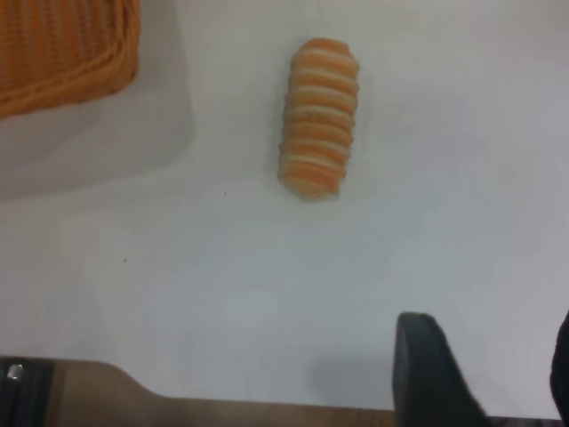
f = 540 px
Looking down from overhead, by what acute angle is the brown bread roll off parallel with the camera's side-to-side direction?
Approximately 84 deg
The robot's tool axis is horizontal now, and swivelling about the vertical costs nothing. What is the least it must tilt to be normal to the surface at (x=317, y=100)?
Approximately 89 deg
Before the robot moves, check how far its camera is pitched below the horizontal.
Approximately 76 deg
